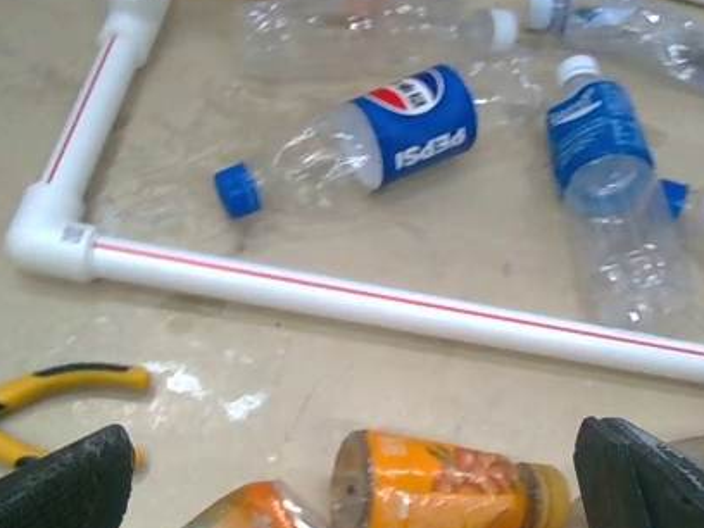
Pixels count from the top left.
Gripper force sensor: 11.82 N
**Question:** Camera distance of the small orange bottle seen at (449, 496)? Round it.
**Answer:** approximately 0.34 metres

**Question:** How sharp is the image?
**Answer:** It is somewhat soft and low in detail, but the main objects are clear.

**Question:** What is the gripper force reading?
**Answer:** 11.82 N

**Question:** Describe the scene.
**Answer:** Several plastic bottles, including a Pepsi bottle, lie on a beige surface behind a white pipe with a red stripe. In front of the pipe are bottles with orange labels and a tool with yellow and black handles. Two dark gripper fingers show at the bottom corners.

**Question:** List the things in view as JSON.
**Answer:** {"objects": ["clear plastic bottles", "Pepsi bottle", "bottles with orange labels", "white pipe with red stripe", "yellow and black tool handles", "black gripper fingers"]}

